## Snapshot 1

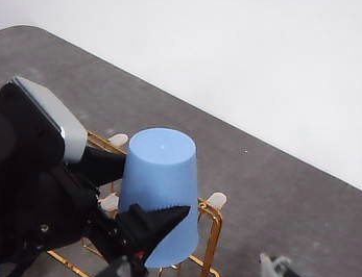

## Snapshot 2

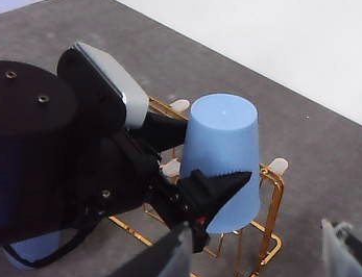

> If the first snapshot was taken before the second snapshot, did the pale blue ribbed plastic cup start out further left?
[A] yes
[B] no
A
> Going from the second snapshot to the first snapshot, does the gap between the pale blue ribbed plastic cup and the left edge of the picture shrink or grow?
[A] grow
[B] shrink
B
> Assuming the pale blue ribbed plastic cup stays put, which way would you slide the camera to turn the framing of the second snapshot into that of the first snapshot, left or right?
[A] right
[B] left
A
